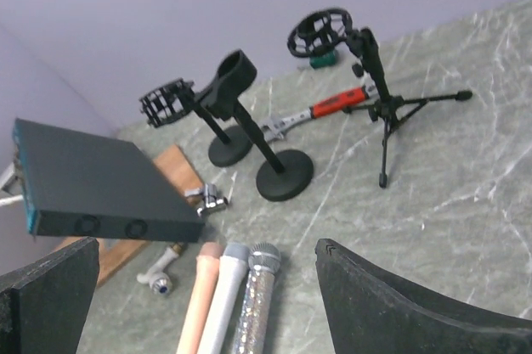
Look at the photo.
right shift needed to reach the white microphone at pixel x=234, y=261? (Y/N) Y
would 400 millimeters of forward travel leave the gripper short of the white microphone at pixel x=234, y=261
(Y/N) N
